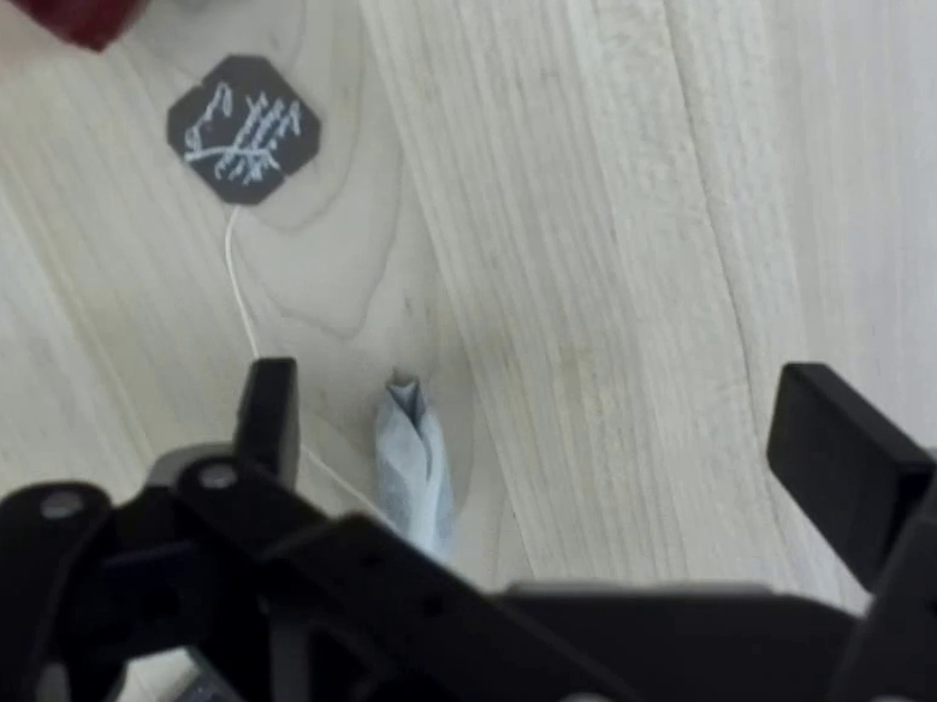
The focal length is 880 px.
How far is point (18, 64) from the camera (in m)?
0.18
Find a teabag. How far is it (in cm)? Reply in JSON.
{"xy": [417, 471], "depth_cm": 22.5}
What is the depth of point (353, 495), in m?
0.23
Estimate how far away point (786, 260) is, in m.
0.22
